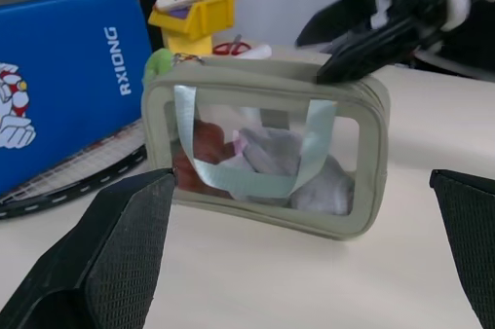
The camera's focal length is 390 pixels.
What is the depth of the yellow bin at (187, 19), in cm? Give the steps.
True size ≈ 18.4 cm
Edge pixels: (150, 15), (233, 24)
Apparent size = √((233 - 150)² + (24 - 15)²) = 83 px
Depth = focal length × true size / apparent size = 390 × 18.4 / 83 = 86.5 cm
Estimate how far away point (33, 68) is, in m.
0.426
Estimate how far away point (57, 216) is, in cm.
42.7
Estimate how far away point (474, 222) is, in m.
0.081
